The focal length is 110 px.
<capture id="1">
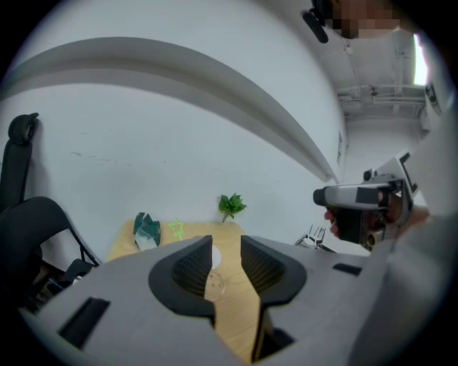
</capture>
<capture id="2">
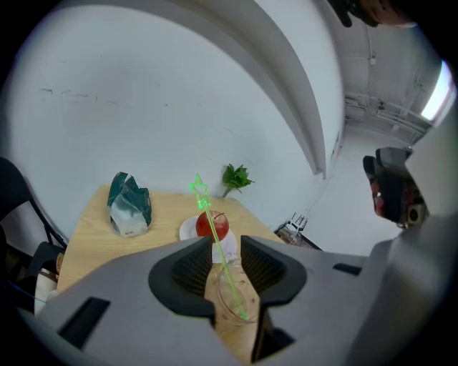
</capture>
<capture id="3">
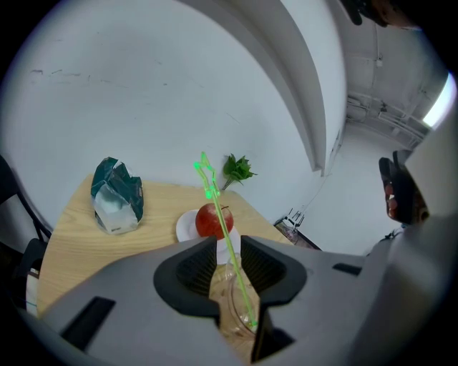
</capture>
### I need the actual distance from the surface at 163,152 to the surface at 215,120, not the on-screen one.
Best guess: 212 mm.

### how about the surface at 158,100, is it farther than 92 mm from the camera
Yes

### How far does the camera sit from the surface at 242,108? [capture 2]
Roughly 424 mm from the viewpoint.

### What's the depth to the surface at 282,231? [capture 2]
The camera is 1508 mm from the surface at 282,231.

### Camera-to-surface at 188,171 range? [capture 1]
Around 512 mm.

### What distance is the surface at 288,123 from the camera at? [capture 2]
It's 651 mm away.

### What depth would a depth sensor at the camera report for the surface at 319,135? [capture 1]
Approximately 792 mm.

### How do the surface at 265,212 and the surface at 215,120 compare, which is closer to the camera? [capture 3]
It's the surface at 215,120.

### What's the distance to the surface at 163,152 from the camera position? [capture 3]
It's roughly 313 mm from the lens.

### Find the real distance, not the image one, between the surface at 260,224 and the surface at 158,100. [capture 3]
Straight line: 539 mm.

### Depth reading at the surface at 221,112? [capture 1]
524 mm, roughly.

